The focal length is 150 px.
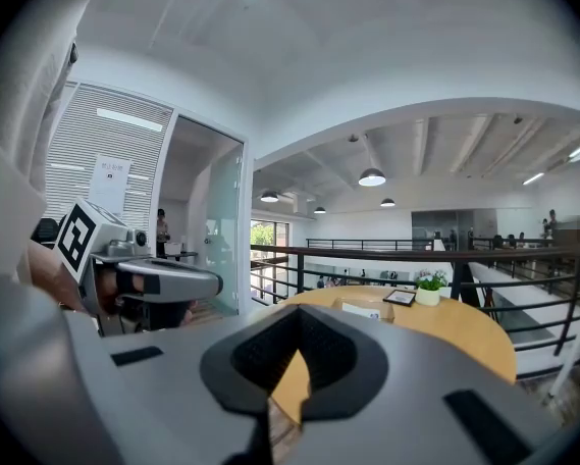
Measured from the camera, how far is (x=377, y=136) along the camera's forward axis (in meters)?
3.095

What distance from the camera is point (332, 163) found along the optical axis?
179.71 inches

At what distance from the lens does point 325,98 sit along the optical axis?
130.6 cm

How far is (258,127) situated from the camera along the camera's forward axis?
1937mm

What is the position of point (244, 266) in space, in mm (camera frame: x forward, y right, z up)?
(1786, -549, -408)

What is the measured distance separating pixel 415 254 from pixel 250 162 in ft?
6.546

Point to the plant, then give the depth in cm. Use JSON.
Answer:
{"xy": [429, 285], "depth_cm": 55.3}

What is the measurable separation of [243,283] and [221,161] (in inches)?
67.96

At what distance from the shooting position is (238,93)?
5.329 feet

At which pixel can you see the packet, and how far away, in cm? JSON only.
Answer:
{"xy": [361, 310], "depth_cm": 47.8}

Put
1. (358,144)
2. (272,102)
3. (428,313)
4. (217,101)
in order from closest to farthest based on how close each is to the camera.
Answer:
(428,313) < (217,101) < (272,102) < (358,144)

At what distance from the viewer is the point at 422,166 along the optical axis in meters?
3.919

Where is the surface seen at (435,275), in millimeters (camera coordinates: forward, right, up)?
(542, 688, -211)

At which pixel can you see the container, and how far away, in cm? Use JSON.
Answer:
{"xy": [385, 315], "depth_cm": 42.5}

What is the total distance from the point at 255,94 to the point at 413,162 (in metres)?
4.960

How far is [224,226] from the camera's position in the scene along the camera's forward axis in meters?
1.926

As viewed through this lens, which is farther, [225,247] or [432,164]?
[432,164]

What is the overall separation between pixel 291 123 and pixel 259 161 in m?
0.649

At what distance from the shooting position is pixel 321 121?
131.6cm

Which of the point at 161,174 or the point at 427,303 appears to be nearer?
the point at 427,303

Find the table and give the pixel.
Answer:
(462, 332)
